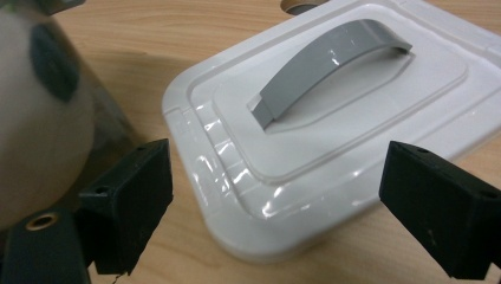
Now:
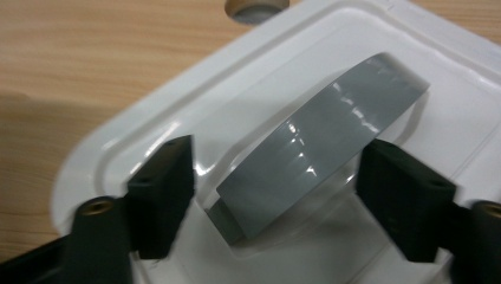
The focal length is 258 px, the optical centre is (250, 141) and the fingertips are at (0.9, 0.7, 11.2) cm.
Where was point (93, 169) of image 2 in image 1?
[186, 88]
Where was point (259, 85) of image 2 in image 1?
[296, 48]
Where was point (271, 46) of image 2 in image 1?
[309, 28]
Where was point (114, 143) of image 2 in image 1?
[199, 76]
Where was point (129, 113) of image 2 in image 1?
[210, 59]
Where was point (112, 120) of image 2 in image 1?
[199, 63]
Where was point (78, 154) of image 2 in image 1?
[178, 79]
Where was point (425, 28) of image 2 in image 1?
[428, 17]
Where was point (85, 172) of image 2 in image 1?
[182, 89]
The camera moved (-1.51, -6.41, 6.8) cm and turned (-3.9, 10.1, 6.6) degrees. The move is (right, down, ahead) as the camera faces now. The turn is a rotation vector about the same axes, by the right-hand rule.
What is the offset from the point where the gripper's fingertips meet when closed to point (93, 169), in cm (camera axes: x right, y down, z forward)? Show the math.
In image 1: (186, 88)
Lens distortion: small
With the camera's turn undone = (186, 88) rotated by (3.9, -10.1, -6.6) degrees = (126, 76)
Disparity in y = 76 − 169 = -93 px
Pixels from centre = 76 − 141 = -65 px
Depth = (focal length × move down − pixels from centre × move ahead) / disparity = (258 × (-6.41) − (-65) × 6.8) / (-93) = (-1653.78 − (-442)) / (-93) = -1211.78 / (-93) = 13.0 cm
Right of the camera = (x − centre x) × depth / focal length = (93 − 250) × 13.0 / 258 = -7.9 cm
Down from the camera = (y − centre y) × depth / focal length = (169 − 141) × 13.0 / 258 = 1.4 cm
From the fingertips = (right, down, depth) − fingertips = (-7.9, 1.4, 13.0) − (0.9, 0.7, 11.2) = (-8.8, 0.7, 1.8) cm
Would closing now pinch that exact spot? no
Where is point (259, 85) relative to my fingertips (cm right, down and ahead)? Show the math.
In image 1: (296, 48)
Lens distortion: small
With the camera's turn undone = (296, 48) rotated by (3.9, -10.1, -6.6) degrees = (239, 27)
Disparity in y = 27 − 85 = -58 px
Pixels from centre = 27 − 141 = -114 px
Depth = (focal length × move down − pixels from centre × move ahead) / disparity = (258 × (-6.41) − (-114) × 6.8) / (-58) = (-1653.78 − (-775.2)) / (-58) = -878.58 / (-58) = 15.1 cm
Right of the camera = (x − centre x) × depth / focal length = (259 − 250) × 15.1 / 258 = 0.5 cm
Down from the camera = (y − centre y) × depth / focal length = (85 − 141) × 15.1 / 258 = -3.3 cm
From the fingertips = (right, down, depth) − fingertips = (0.5, -3.3, 15.1) − (0.9, 0.7, 11.2) = (-0.4, -4.0, 3.9) cm
Would closing now pinch that exact spot? no
